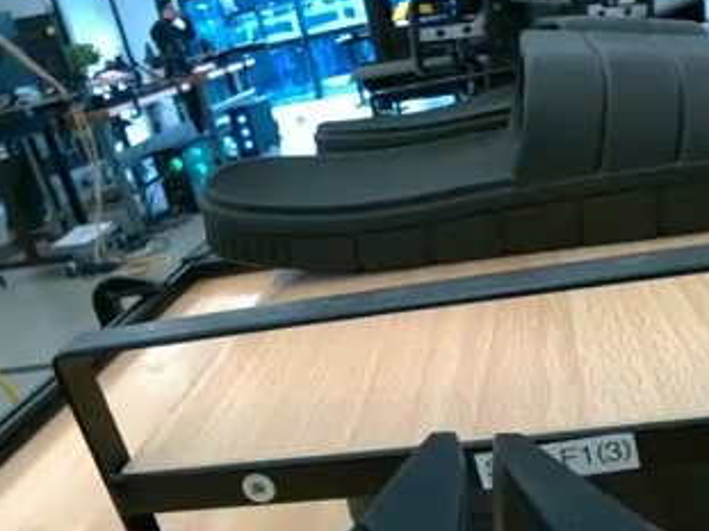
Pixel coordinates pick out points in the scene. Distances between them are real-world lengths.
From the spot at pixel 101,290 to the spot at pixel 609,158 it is 671 millimetres.
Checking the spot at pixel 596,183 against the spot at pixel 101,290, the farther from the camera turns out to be the spot at pixel 101,290.
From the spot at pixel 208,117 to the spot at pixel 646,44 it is 5179 millimetres.
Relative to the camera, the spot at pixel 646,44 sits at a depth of 247 millimetres.
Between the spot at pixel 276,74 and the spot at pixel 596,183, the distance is 4982 millimetres.
